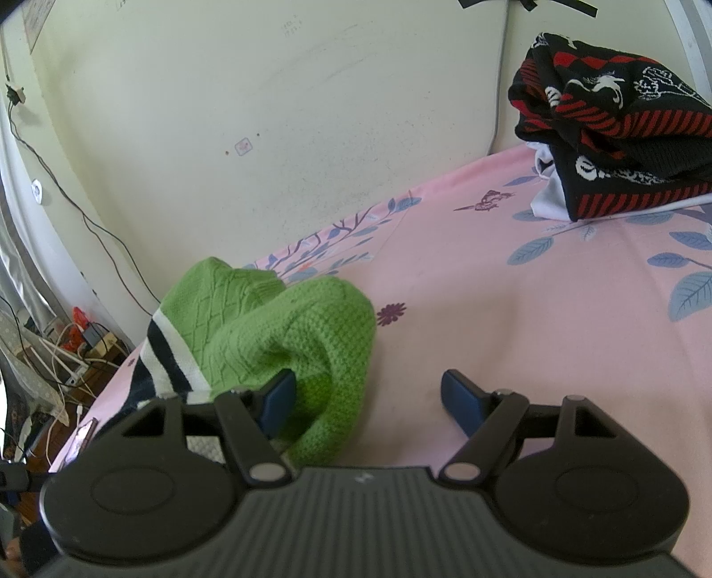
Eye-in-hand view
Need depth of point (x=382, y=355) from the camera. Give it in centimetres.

20.2

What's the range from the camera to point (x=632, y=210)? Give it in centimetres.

17.1

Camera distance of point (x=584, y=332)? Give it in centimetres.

13.2

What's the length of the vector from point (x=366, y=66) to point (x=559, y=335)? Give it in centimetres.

40.6

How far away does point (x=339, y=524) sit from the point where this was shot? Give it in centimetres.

4.3

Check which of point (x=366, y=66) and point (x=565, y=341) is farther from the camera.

point (x=366, y=66)

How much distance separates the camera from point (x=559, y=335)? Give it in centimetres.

14.1

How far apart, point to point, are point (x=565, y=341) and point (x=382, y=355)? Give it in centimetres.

10.9

